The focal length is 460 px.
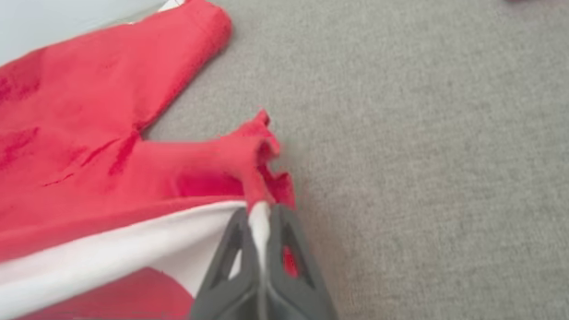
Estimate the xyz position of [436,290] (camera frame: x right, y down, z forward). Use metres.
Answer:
(0.054, 0.046, 0.156)

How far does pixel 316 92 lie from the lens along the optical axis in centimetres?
24.5

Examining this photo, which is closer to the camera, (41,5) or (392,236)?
(392,236)

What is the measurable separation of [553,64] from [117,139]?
225 millimetres

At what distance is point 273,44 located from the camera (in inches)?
11.63

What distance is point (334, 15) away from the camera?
0.295m

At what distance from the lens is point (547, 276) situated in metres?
0.148

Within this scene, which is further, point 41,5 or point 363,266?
point 41,5

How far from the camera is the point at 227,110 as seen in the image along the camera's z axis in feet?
0.858

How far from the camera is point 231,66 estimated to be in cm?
29.5

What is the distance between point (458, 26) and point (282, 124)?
10.4 centimetres

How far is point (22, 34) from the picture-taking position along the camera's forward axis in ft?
2.267

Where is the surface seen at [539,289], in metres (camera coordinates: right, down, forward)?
(0.084, 0.042, 0.146)

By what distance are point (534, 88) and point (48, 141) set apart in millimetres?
274

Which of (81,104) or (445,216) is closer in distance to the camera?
(445,216)

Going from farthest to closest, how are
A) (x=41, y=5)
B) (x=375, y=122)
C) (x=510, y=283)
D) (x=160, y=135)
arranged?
(x=41, y=5), (x=160, y=135), (x=375, y=122), (x=510, y=283)

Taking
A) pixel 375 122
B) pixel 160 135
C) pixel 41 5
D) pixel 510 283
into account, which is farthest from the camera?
pixel 41 5

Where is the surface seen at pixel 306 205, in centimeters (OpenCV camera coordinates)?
(1.0, 2.0, 19.7)

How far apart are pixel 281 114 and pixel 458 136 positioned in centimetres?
9.0

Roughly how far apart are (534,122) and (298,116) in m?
0.107

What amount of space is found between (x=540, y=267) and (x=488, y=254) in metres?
0.017

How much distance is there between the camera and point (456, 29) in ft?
0.793

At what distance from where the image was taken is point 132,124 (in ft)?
0.899
